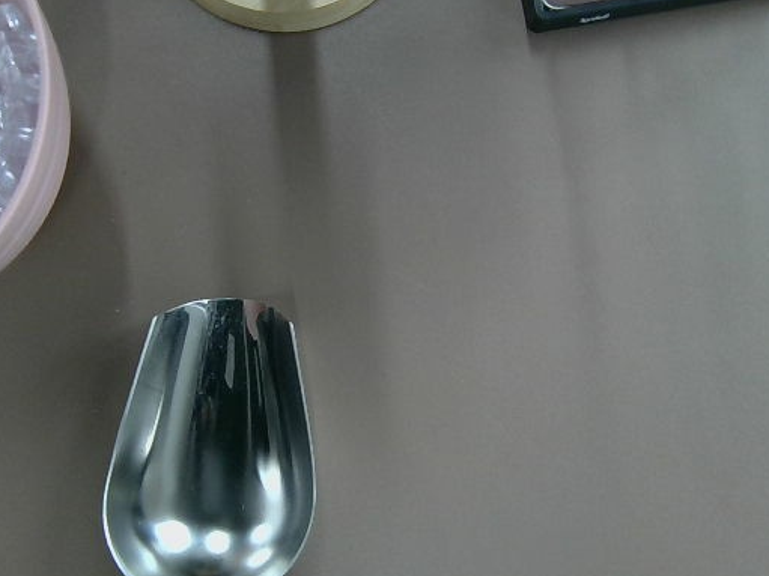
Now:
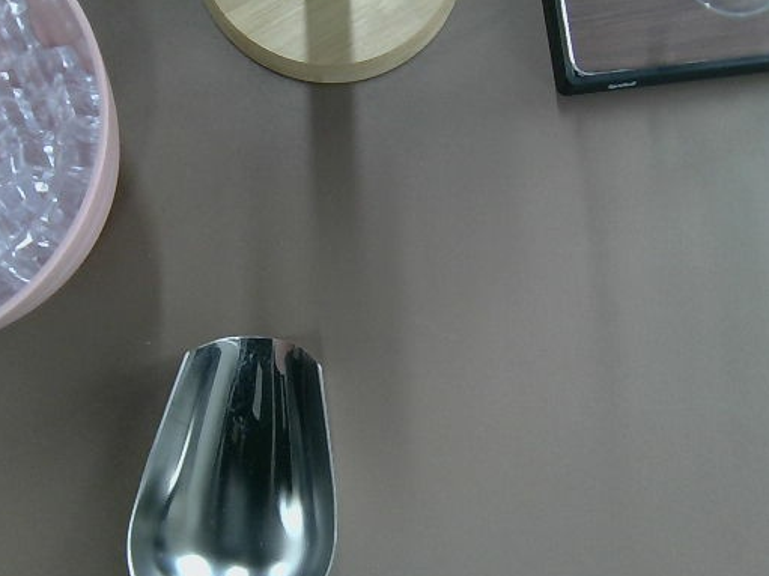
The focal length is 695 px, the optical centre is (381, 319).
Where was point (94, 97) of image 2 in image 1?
[39, 54]
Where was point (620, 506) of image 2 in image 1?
[608, 453]
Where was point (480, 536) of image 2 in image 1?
[466, 490]
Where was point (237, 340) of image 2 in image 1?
[205, 304]
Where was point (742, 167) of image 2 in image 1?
[723, 99]
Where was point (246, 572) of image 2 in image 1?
[227, 536]
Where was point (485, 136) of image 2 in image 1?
[454, 79]
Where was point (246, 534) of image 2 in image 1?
[225, 498]
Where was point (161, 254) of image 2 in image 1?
[125, 219]
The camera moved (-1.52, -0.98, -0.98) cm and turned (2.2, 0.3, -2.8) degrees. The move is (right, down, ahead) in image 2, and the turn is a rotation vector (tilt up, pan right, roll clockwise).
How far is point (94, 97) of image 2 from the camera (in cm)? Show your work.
In image 1: (39, 54)
Lens distortion: small
Corrected for the turn = (39, 54) rotated by (-2.2, -0.3, 2.8) degrees = (52, 67)
Disparity in x = 52 - 94 = -42 px
Pixels from centre = 52 - 381 = -329 px
Depth = (focal length × move right - pixels from centre × move ahead) / disparity = (695 × (-1.52) - (-329) × (-0.98)) / (-42) = (-1056.4 - 322.42) / (-42) = -1378.82 / (-42) = 32.8 cm
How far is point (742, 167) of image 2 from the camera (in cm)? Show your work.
In image 1: (723, 99)
Lens distortion: small
Corrected for the turn = (723, 99) rotated by (-2.2, -0.3, 2.8) degrees = (724, 145)
Disparity in y = 145 - 167 = -22 px
Pixels from centre = 145 - 319 = -174 px
Depth = (focal length × move down - pixels from centre × move ahead) / disparity = (695 × (-0.98) - (-174) × (-0.98)) / (-22) = (-681.1 - 170.52) / (-22) = -851.62 / (-22) = 38.7 cm
